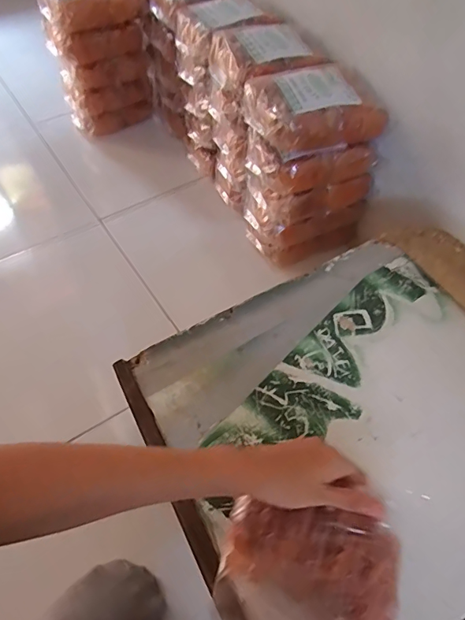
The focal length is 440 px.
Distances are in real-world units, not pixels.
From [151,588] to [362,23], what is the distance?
82.1 centimetres

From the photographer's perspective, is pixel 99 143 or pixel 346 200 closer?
pixel 346 200

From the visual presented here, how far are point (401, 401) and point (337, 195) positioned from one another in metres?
0.38

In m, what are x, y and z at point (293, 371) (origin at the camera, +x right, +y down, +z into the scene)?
(0.069, 0.070, 0.496)

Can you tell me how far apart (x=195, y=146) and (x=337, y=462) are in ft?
2.54

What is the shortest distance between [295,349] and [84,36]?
777 mm

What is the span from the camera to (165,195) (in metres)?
0.94

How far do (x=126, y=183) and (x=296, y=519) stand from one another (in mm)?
919

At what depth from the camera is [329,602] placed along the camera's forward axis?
1.073 ft

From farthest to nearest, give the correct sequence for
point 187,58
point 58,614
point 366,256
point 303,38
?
point 187,58 > point 303,38 > point 366,256 > point 58,614

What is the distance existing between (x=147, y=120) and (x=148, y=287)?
0.44m

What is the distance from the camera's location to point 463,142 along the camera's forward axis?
21.33 inches

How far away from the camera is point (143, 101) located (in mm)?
1051

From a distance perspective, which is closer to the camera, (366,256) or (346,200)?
(366,256)

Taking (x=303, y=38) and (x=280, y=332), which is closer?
(x=280, y=332)

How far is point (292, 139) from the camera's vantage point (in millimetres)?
600

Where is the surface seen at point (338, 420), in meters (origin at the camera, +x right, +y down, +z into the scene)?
(0.112, 0.116, 0.462)

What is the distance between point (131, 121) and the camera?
1079 mm

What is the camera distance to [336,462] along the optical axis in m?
0.36

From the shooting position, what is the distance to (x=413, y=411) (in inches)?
18.26

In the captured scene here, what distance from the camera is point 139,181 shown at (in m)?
1.08

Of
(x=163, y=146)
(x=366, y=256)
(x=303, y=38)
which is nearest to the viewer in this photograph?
(x=366, y=256)

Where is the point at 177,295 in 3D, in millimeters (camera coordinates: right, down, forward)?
(-120, -33, 957)
